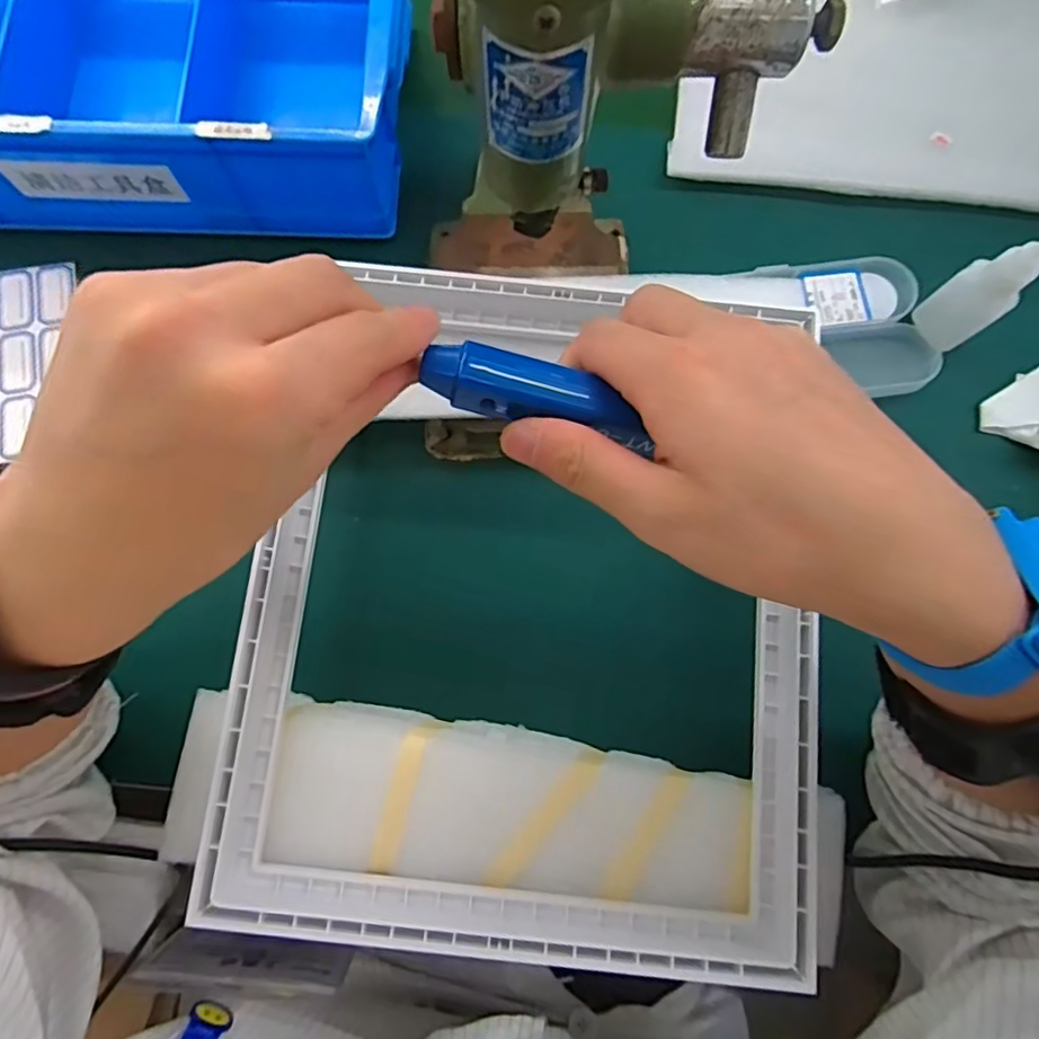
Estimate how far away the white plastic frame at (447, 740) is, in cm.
32.4
